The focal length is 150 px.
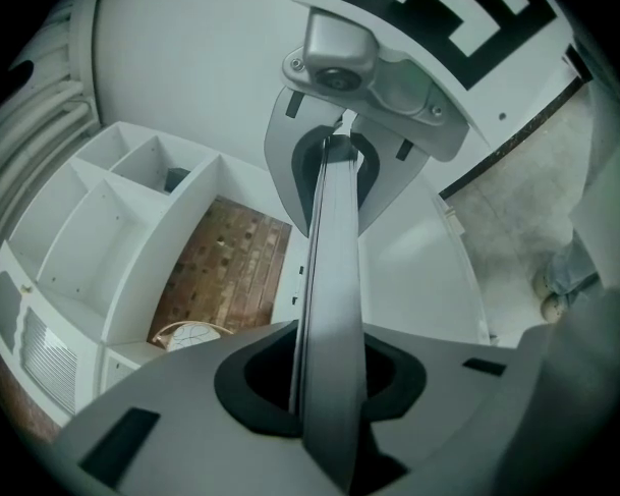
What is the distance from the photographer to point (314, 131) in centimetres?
7.4

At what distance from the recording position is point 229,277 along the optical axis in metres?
0.614

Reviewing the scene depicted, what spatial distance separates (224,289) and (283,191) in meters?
0.621

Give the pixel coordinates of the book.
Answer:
(330, 282)

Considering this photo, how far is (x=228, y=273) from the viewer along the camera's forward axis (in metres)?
0.619

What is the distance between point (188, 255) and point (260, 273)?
0.324m

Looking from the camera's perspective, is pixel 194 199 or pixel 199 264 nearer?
pixel 194 199

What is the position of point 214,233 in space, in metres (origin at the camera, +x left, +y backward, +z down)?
(0.447, -0.654, -0.065)

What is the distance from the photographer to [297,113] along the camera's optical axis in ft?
0.222

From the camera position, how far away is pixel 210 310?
0.524 meters

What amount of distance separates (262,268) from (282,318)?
25.1 centimetres

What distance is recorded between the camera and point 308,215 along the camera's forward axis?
11.6 centimetres

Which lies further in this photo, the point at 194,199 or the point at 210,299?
the point at 210,299

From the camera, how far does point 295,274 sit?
672 millimetres

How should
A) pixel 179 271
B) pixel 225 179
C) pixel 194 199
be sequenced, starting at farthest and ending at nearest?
pixel 225 179 → pixel 179 271 → pixel 194 199

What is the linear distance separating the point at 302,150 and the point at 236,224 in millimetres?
743

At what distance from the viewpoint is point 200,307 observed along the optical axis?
50.8 cm

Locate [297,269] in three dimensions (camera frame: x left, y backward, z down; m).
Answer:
(0.055, -0.683, 0.096)
